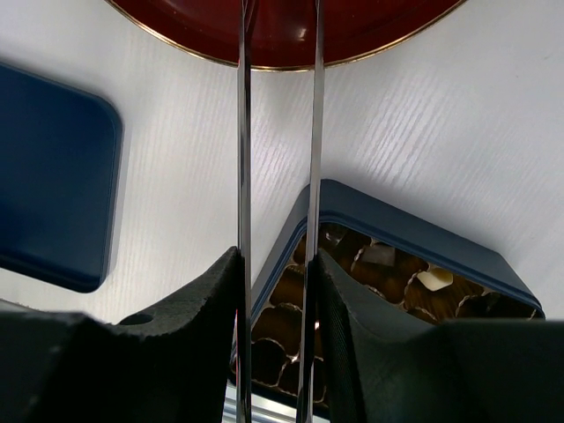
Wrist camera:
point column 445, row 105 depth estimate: 226mm
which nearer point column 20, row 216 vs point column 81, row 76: point column 81, row 76
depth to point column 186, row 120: 246mm
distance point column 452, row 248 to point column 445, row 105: 98mm
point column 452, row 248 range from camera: 239mm
